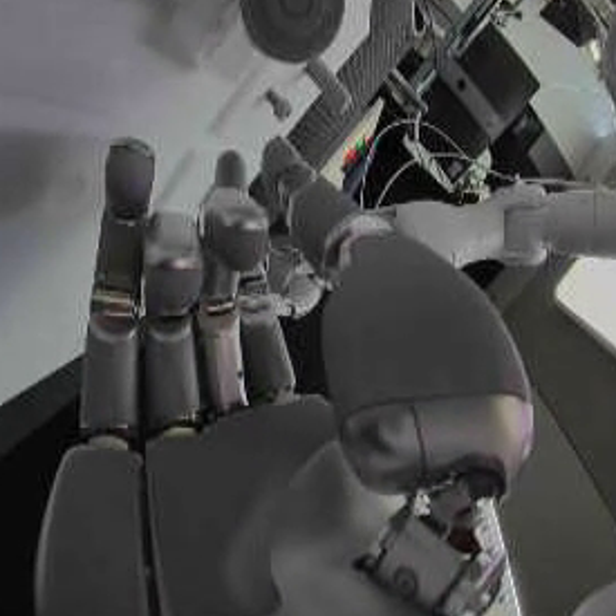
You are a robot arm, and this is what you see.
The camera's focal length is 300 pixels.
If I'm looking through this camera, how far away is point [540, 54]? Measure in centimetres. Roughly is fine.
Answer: Roughly 182 centimetres.
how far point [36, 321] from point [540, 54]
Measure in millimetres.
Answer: Roughly 3363 millimetres.
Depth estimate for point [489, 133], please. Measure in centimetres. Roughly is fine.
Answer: Roughly 99 centimetres.
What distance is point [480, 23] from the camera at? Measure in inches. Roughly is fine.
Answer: Roughly 34 inches.
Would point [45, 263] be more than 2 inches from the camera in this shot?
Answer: Yes.
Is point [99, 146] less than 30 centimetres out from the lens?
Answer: Yes.
